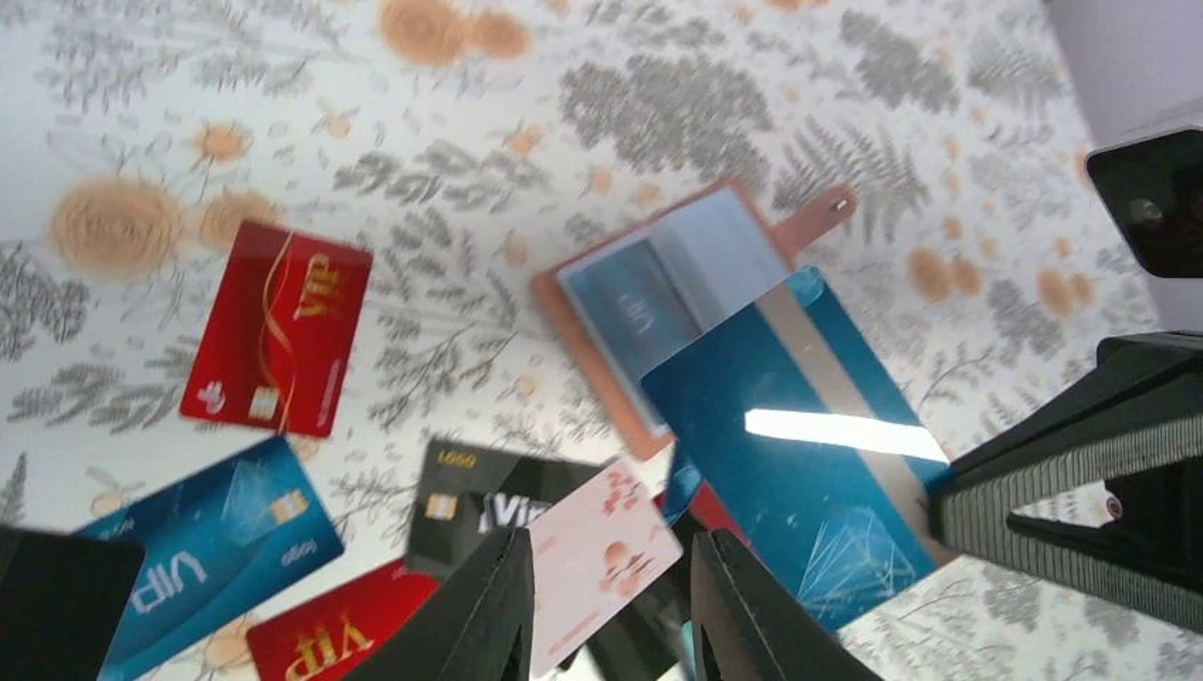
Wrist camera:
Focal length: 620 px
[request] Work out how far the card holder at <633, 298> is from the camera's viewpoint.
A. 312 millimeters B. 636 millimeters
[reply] A
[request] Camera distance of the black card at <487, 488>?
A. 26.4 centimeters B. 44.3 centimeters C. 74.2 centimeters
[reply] A
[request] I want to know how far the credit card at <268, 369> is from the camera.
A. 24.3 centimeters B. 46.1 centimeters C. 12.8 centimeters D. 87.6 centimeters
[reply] A
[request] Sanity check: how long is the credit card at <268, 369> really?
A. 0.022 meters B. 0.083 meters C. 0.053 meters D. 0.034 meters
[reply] B
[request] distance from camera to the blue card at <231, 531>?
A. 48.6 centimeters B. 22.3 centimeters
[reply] B
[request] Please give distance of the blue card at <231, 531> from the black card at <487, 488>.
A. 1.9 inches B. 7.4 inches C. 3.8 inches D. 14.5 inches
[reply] C
